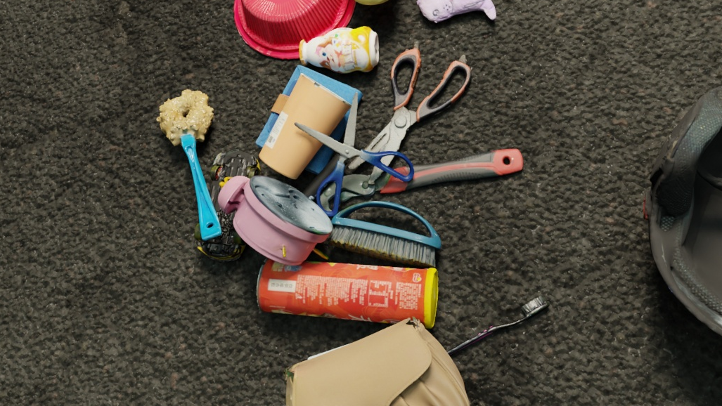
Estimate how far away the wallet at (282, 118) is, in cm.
89.4
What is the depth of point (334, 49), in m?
0.871
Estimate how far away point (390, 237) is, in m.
0.786
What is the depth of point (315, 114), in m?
0.796
